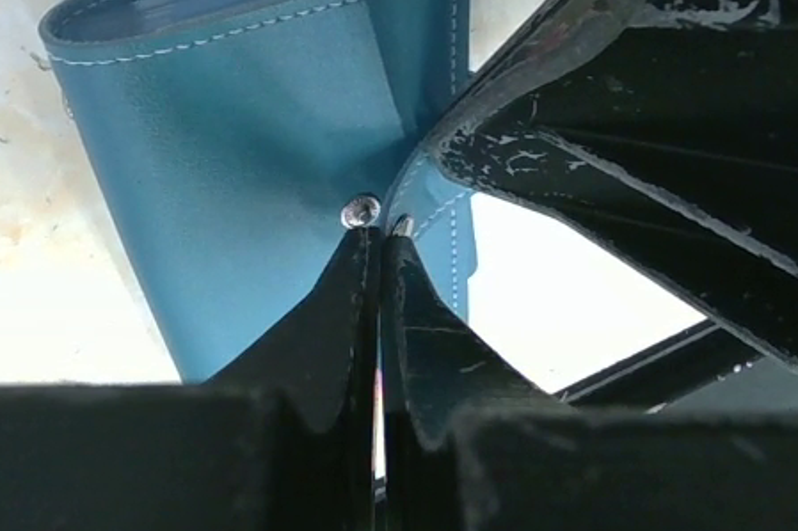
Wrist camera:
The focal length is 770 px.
The Euclidean distance from the gripper fingertips to the tiny silver snap button seen at (361,212) is 1 centimetre.
In the photo, the card holder seen at (271,139) is found to the left of the gripper.
